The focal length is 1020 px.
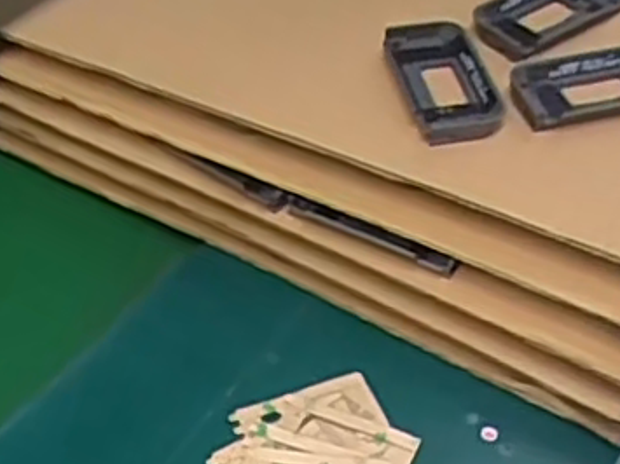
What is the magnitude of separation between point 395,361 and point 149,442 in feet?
0.340

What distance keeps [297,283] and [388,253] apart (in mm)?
50

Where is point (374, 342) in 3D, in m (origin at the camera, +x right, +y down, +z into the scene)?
(0.027, 0.046, 0.418)

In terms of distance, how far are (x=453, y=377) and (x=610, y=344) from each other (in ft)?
0.217

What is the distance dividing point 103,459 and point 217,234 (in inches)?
4.74

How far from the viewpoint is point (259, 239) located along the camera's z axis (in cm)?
44.1

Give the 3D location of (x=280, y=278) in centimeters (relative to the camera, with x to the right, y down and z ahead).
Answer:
(-1.2, 2.1, 44.4)

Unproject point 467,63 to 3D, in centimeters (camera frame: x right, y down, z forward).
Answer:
(6.9, -7.2, 45.2)

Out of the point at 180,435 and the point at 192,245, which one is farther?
the point at 192,245

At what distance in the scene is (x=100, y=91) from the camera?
0.471 meters

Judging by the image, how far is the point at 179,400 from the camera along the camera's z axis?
15.61 inches

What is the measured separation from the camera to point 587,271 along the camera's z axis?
1.240 feet

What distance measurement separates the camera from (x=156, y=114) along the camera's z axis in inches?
18.06

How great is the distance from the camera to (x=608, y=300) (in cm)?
37.4

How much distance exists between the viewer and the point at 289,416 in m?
0.387

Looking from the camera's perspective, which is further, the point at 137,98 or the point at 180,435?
the point at 137,98

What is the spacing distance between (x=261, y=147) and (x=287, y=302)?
0.217 feet

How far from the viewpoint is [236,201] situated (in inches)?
17.39

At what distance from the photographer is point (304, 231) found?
42.6 cm

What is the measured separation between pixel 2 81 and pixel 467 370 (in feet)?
0.841
